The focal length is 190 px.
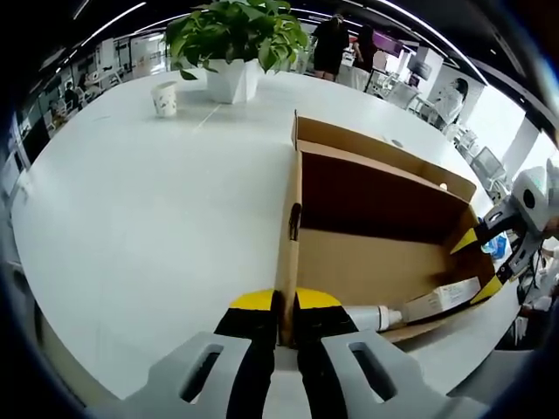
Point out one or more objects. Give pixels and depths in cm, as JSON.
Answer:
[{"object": "open shoe box", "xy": [376, 253], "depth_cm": 20.8}, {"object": "tabletop", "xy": [157, 210], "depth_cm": 20.0}]

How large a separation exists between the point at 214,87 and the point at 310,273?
1.556ft

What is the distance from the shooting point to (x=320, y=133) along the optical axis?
0.294 meters

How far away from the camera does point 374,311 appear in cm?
13.9

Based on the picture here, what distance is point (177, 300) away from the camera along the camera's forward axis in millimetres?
144

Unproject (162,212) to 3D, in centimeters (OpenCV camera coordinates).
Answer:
(-16.0, 0.7, 20.0)

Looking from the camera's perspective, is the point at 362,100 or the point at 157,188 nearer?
the point at 157,188

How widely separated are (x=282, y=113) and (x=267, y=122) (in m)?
0.068

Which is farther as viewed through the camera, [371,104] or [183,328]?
[371,104]

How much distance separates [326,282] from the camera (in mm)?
174

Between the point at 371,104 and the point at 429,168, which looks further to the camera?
the point at 371,104

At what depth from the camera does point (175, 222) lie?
19.6 centimetres

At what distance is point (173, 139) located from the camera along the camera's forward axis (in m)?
0.296

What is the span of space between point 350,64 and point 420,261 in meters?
3.037

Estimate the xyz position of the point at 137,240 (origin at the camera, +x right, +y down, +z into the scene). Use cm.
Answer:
(-18.2, 4.1, 16.9)

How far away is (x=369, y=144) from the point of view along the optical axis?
30.0cm

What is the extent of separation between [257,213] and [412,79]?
426.5 centimetres

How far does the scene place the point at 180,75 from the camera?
2.127 feet
